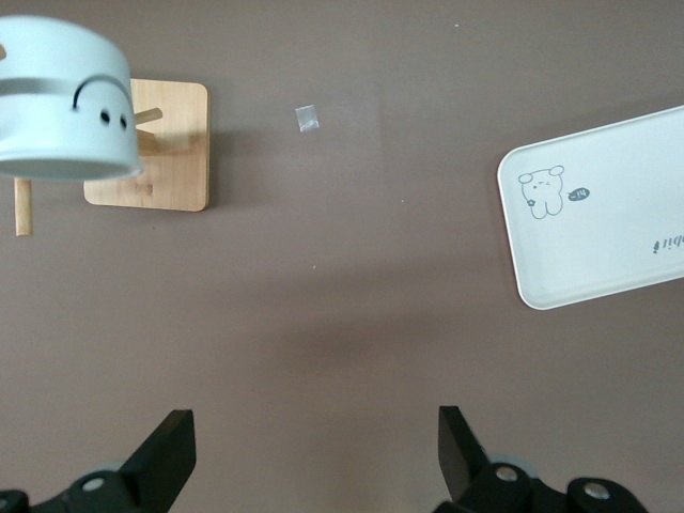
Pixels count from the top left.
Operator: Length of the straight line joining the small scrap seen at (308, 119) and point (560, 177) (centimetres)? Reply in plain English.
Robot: Close to 33.6 cm.
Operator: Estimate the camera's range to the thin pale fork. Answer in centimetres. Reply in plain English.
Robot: No thin pale fork in view, so I can't say.
